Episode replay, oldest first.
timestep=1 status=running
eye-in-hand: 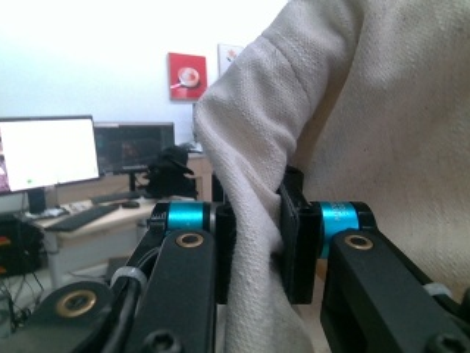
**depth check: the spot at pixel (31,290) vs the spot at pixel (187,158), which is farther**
The spot at pixel (31,290)

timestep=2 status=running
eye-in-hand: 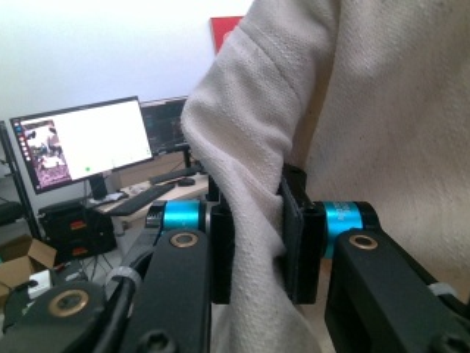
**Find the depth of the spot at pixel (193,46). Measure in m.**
3.20 meters

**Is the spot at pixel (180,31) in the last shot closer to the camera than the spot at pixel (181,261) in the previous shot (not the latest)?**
No

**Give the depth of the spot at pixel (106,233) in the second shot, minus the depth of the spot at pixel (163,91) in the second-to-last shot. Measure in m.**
-0.76 meters

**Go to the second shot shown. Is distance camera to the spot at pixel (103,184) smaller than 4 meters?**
Yes

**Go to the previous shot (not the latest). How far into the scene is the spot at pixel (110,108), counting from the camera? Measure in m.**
3.09 meters

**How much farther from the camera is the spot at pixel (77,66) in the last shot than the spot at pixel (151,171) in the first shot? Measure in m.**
0.88 meters

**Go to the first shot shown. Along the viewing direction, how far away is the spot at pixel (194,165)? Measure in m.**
3.11 meters

